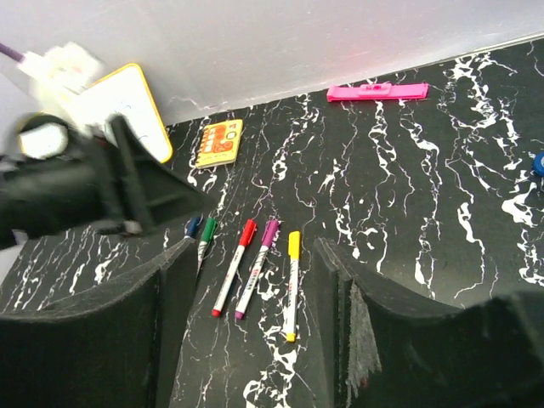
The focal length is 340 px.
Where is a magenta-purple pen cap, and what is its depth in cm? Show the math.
Position in the image: (273, 224)
Opposite edges: (263, 245), (275, 220)
Apparent span = sqrt((275 - 263)^2 + (245 - 220)^2) = 28 px
Physical span: about 3.8 cm
Depth = focal length * physical span / apparent span = 340 * 3.8 / 28 = 46.1 cm
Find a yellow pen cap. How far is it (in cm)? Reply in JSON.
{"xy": [295, 235], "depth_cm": 44.4}
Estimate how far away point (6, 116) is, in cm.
71.1
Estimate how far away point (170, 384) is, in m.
0.11
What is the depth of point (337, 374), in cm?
10.3
